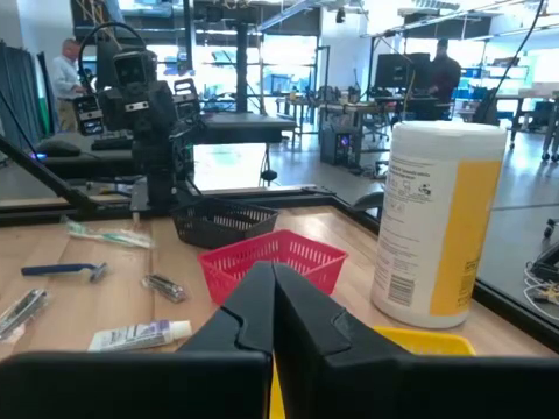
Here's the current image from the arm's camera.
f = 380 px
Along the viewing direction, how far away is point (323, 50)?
16.4 feet.
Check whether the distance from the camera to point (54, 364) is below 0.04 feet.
No.
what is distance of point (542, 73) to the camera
15.3 feet.
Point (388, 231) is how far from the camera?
1.4 feet.
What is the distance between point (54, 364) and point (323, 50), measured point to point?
17.7 feet.
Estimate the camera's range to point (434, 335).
1.0 feet.
